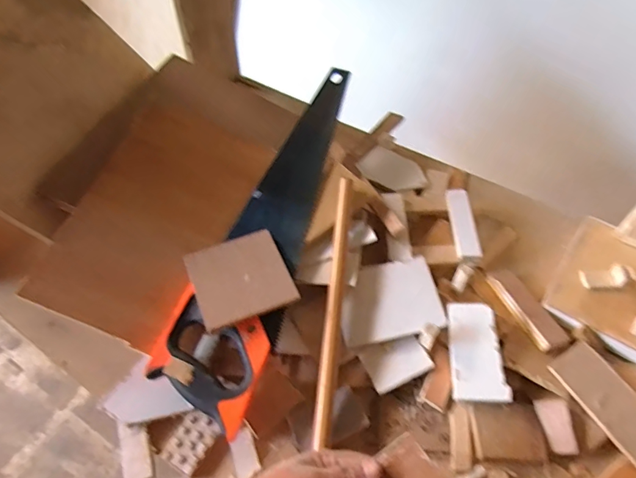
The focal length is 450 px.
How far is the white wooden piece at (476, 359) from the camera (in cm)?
47.7
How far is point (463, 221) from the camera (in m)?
0.567
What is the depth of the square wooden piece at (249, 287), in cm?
49.3
